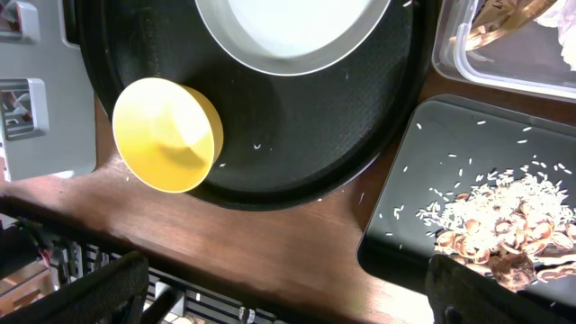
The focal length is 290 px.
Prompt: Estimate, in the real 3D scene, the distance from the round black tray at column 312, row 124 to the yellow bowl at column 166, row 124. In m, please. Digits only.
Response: 0.170

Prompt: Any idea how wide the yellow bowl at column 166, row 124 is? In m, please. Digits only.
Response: 0.120

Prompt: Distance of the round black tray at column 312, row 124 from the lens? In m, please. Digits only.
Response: 0.304

